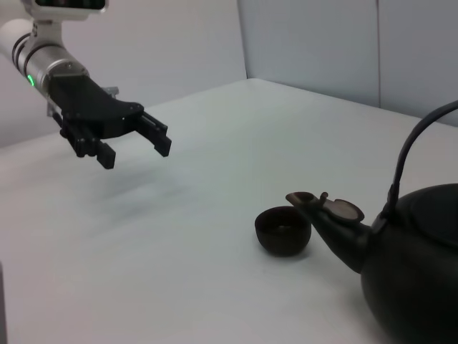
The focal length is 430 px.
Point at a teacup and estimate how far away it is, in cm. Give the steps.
Pixel: (284, 229)
Edges: (263, 211), (301, 251)
Size in the image = sqrt((301 - 263)**2 + (251 - 211)**2) = 55 px
Physical size ~ 5.4 cm
Distance = focal length * physical size / size in the image = 430 * 5.4 / 55 = 42.2 cm
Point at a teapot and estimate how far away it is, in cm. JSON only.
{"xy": [408, 261], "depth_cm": 26.3}
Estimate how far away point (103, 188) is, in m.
0.579
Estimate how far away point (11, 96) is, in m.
0.794
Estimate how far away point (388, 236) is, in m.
0.284
